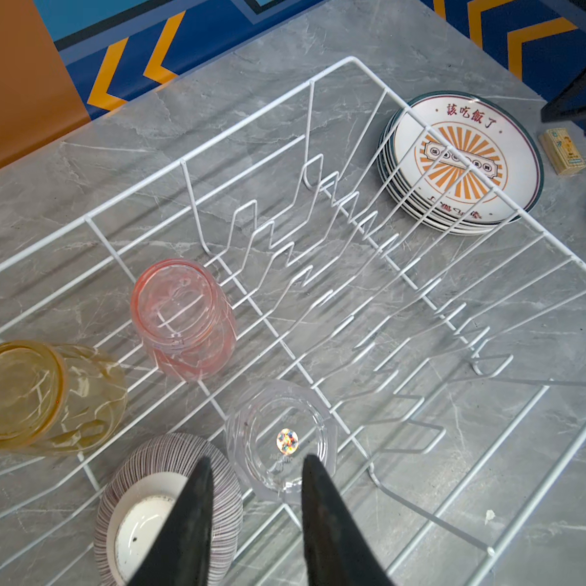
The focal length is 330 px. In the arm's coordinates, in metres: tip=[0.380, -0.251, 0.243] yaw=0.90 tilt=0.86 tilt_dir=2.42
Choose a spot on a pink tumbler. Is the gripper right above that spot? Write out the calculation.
Pink tumbler: pixel (180, 310)
Going straight down, the gripper lands at: (245, 454)
Error right in the picture: about -0.046 m
Error up in the picture: about 0.085 m
Picture right, in the arm's axes = (cos(yaw), sin(yaw)) = (cos(0.90), sin(0.90)) = (0.622, 0.783)
Picture up, in the arm's axes = (-sin(yaw), cos(yaw)) = (-0.783, 0.622)
Move = error right * picture right + error up * picture up = -0.046 * (0.622, 0.783) + 0.085 * (-0.783, 0.622) = (-0.095, 0.017) m
Target = tip + move = (0.380, -0.251) + (-0.095, 0.017) = (0.285, -0.234) m
Length of the move = sqrt((-0.095)^2 + 0.017^2) = 0.097 m
Lined up (within 0.02 m)? 0.097 >= 0.02, so no
